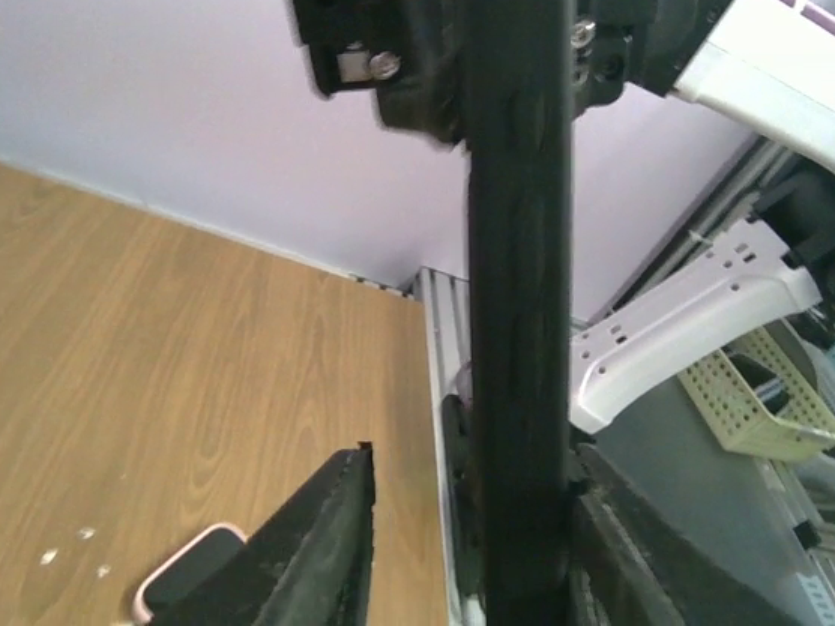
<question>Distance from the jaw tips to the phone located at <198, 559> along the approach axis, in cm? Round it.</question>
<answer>19 centimeters</answer>
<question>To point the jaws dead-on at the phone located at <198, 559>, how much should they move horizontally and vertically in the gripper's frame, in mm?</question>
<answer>Left by 169 millimeters / down by 258 millimeters</answer>
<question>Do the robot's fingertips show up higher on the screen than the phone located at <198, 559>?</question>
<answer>Yes</answer>
